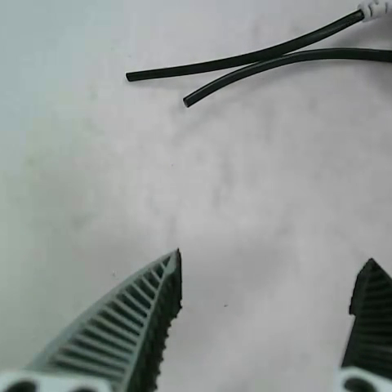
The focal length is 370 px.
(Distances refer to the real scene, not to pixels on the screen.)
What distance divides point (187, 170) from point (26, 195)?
9.3 cm

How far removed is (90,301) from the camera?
181 millimetres

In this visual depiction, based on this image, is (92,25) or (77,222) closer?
(77,222)

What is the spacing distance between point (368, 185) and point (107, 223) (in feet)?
0.414

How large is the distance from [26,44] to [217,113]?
0.139 m

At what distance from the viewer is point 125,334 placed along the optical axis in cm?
9.0

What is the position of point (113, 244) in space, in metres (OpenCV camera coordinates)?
(-0.042, 0.024, 0.186)

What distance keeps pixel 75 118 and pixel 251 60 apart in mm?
103

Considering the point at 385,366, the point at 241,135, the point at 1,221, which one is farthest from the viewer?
the point at 1,221

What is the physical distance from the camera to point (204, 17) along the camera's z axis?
21.0cm

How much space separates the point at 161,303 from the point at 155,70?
14.5 centimetres

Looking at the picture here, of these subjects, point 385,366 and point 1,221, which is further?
point 1,221

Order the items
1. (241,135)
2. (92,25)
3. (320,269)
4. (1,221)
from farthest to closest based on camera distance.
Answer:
(92,25) → (1,221) → (241,135) → (320,269)

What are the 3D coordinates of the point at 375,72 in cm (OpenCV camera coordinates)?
(8.6, -5.9, 17.7)

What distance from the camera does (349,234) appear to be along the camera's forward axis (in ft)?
0.525

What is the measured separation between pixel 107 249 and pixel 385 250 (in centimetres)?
12.9

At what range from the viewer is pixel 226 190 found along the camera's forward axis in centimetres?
17.9

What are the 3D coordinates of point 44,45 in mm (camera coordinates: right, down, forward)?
(-95, -95, 234)

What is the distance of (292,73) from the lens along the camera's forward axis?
0.187m

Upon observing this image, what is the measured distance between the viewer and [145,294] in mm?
101

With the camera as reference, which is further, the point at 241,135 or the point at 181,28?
the point at 181,28

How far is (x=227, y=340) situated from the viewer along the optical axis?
16.0 centimetres

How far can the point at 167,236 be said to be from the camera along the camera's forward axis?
0.591 feet
